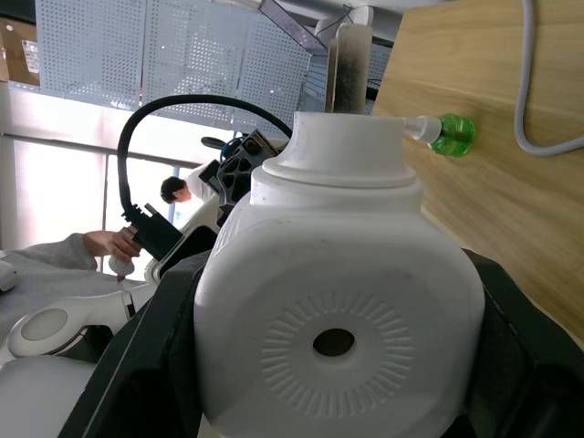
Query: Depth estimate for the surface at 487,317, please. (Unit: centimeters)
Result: Approximately 6.8 cm.
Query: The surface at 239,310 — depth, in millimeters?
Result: Approximately 64 mm.
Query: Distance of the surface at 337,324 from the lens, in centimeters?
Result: Approximately 6.7 cm.
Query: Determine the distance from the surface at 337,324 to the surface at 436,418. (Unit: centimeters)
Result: Approximately 2.9 cm.
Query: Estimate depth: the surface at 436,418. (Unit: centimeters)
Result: Approximately 7.1 cm.
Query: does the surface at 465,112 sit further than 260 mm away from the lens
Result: Yep.
